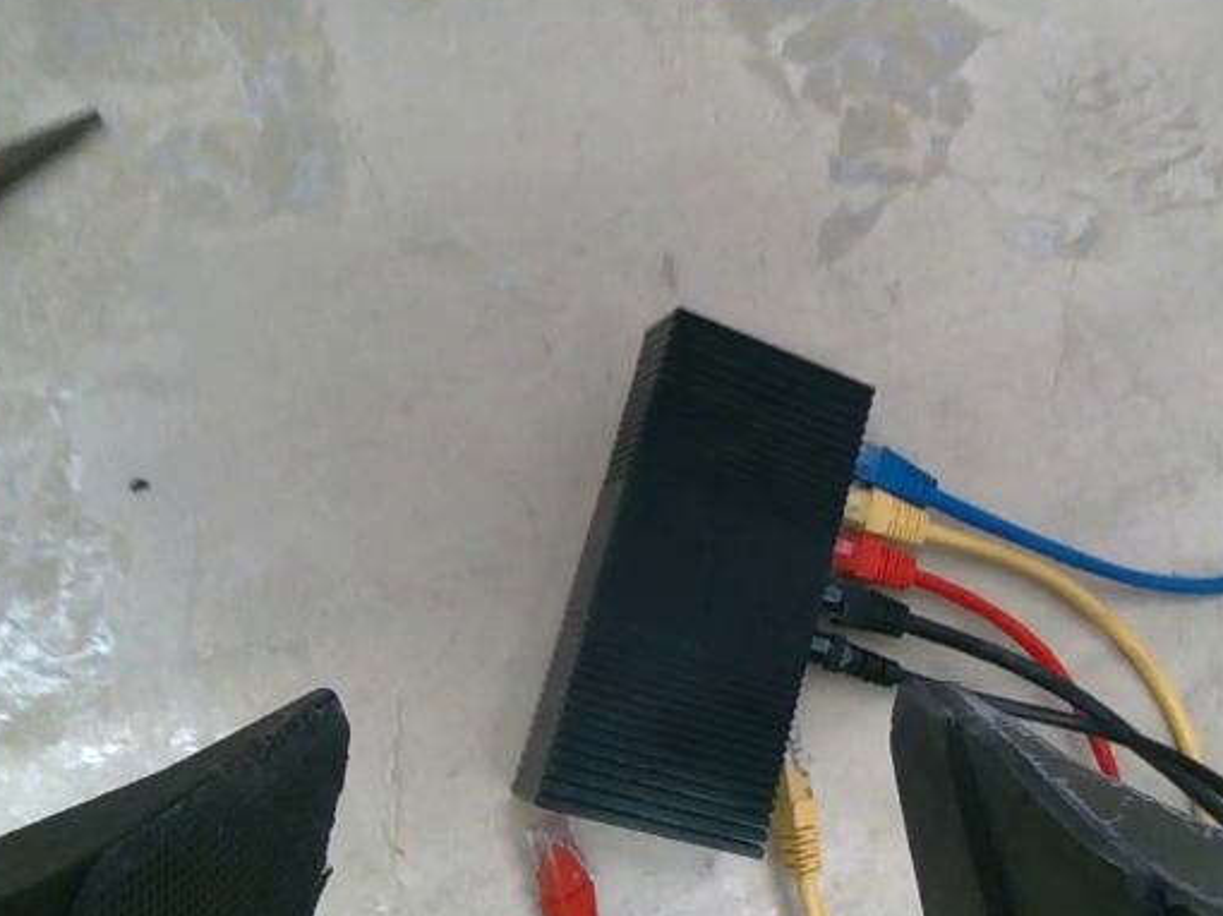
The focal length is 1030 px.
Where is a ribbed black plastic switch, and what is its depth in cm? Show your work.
Location: (665, 710)
Edge pixels: (636, 828), (757, 342)
Apparent size = √((757 − 636)² + (828 − 342)²) = 501 px
Actual size ≈ 13.7 cm
Distance = focal length × actual size / apparent size = 1030 × 13.7 / 501 = 28.2 cm
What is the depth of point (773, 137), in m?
0.333
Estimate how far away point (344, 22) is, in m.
0.288
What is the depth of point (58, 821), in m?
0.091
